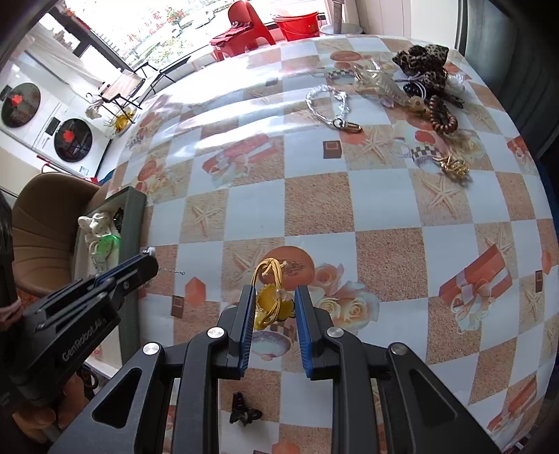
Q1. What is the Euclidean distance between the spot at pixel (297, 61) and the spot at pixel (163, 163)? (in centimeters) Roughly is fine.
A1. 28 cm

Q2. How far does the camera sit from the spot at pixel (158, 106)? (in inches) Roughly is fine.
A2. 15 in

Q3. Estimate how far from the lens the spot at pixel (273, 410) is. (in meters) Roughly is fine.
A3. 0.16 m

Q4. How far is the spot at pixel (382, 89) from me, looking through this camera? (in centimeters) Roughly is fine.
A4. 21 cm

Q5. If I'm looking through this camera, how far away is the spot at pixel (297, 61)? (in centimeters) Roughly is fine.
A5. 27 cm

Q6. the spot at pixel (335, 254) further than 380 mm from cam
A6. no

